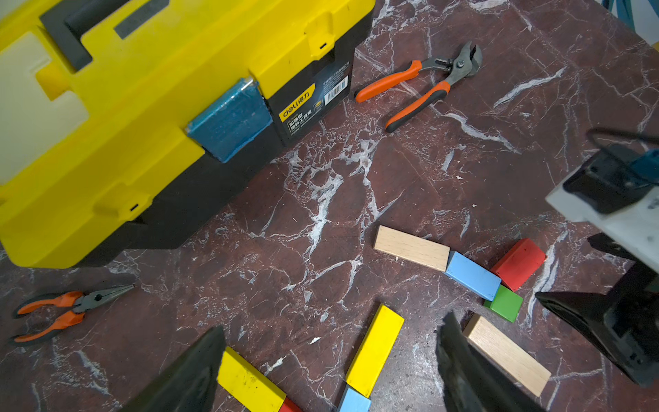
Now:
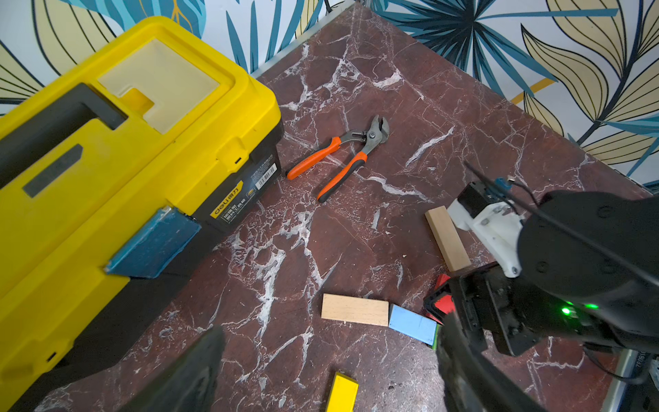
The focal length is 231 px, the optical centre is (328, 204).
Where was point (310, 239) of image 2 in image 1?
[370, 169]
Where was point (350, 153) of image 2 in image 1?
[429, 83]
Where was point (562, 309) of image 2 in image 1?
out of view
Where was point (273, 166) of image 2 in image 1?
[345, 80]
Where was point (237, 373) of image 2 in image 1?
[284, 281]
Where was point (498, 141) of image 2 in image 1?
[622, 93]
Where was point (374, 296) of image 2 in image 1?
[434, 240]
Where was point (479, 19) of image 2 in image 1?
out of view
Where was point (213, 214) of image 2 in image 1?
[281, 116]
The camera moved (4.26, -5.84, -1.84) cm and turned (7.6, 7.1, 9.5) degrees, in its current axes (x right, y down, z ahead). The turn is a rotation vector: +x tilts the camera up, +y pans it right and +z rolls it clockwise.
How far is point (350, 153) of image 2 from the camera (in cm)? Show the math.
Same point in image 1: (429, 83)
Lens distortion: small, but non-square pixels can throw off triangulation
Estimated depth ≈ 40.5 cm
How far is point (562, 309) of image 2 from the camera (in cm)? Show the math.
Same point in image 1: out of view, so can't triangulate
Estimated depth ≈ 17.6 cm
